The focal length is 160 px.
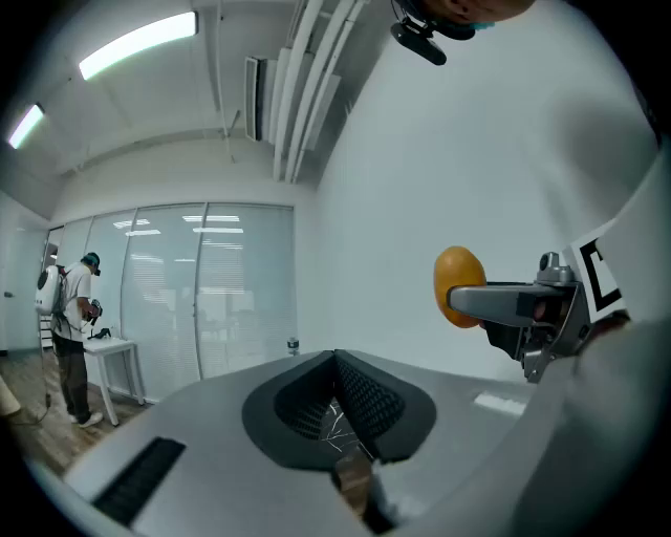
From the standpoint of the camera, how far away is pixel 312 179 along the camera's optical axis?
2.106 meters

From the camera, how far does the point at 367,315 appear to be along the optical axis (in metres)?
0.860

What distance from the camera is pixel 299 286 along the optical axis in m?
1.729

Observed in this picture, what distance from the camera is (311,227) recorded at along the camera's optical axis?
6.362 ft

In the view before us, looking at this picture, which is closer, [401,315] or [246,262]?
[401,315]

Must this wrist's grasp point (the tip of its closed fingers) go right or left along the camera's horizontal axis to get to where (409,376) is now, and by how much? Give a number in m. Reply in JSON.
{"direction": "right", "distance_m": 0.027}

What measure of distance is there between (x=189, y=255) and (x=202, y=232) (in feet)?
1.017

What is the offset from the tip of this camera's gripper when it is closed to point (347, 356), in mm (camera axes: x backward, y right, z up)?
(16, -1, -2)

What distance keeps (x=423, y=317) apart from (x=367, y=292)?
382 millimetres

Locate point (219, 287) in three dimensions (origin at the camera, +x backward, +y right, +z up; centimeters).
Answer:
(-146.8, -124.9, -19.7)

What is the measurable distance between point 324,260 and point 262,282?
72.6 cm

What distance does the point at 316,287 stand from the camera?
1790 mm

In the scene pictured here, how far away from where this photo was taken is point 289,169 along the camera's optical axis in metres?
1.759

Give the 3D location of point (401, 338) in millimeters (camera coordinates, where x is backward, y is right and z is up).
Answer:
(-606, 272, -289)

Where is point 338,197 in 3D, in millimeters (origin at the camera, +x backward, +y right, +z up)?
(-1326, 17, 637)

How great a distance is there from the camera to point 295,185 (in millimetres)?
1998

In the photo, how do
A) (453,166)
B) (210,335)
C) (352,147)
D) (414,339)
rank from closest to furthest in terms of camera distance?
(453,166), (414,339), (352,147), (210,335)

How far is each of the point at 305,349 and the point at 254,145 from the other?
294.2 cm

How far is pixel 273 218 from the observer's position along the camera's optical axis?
1.827 meters

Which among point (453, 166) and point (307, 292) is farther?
point (307, 292)

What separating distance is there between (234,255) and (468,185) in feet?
6.465

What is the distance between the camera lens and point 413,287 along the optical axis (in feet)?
1.858

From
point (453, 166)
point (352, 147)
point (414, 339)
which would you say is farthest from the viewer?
point (352, 147)

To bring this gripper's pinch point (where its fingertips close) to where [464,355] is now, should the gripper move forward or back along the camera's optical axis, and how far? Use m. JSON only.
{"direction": "forward", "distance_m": 0.237}

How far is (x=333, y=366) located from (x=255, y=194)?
7.301 ft

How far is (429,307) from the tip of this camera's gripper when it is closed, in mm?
499

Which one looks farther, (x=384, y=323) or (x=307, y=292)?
(x=307, y=292)
